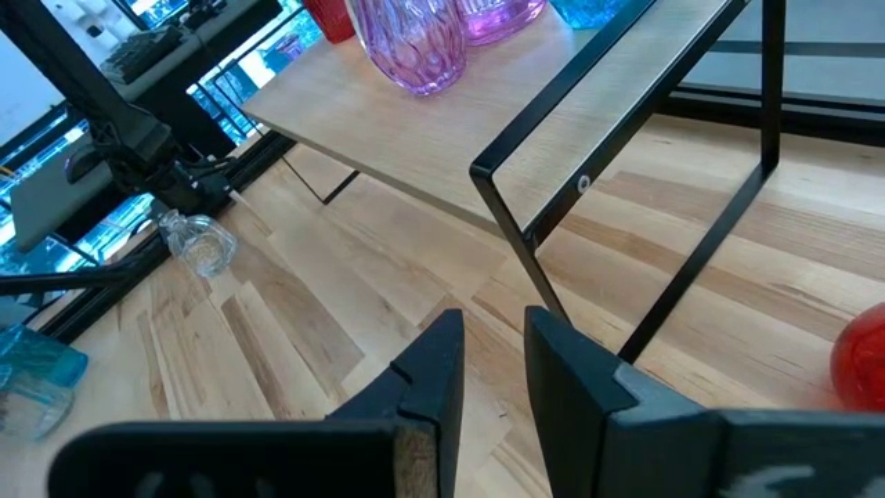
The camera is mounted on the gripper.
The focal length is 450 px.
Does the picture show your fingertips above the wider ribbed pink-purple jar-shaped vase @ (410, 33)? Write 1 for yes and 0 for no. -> 0
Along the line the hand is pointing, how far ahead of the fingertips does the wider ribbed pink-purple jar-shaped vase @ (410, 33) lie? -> 17.1 cm
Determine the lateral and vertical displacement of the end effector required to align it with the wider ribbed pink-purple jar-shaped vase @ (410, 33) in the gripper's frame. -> 3.3 cm to the left, then 8.0 cm up
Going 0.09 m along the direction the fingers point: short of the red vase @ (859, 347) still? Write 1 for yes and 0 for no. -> 0
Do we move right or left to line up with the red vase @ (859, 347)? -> right
